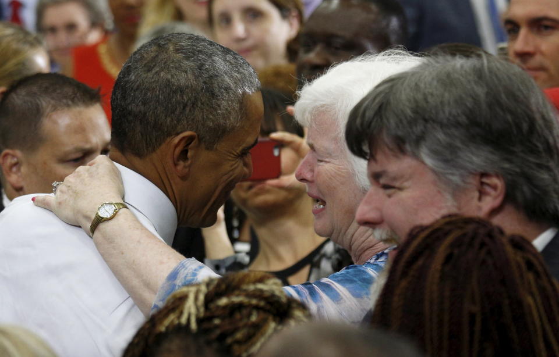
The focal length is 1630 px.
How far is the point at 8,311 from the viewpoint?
14.7 feet

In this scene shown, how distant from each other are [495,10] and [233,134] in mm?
4725

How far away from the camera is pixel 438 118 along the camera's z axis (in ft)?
11.8

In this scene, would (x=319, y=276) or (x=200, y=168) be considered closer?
(x=200, y=168)

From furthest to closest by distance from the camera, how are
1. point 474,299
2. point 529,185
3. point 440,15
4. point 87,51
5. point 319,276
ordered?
point 87,51 > point 440,15 > point 319,276 > point 529,185 > point 474,299

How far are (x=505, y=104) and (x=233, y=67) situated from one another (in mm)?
1497

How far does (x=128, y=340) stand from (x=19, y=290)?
416mm

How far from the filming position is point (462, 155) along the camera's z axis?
3.60 m

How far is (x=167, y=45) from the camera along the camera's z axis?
4.93 m

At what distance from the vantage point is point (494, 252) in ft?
10.1

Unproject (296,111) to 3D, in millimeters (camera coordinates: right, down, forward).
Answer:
(56, -224, 5484)

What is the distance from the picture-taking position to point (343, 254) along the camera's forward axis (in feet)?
23.4

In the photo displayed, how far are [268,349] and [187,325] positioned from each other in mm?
471

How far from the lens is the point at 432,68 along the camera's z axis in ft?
12.6

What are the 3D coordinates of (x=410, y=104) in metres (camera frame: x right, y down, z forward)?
(0.30, -0.17, 3.68)

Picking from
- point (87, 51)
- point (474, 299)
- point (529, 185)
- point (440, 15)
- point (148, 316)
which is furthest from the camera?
point (87, 51)

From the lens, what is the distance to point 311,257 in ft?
25.1

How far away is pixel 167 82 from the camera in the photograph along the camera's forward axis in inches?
188

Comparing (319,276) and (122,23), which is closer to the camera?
(319,276)

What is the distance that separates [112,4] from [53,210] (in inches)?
283

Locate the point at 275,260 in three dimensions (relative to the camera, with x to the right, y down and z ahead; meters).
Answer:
(-0.02, 0.40, 7.91)

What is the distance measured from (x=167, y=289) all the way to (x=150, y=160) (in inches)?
36.4

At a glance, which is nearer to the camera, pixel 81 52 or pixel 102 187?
pixel 102 187
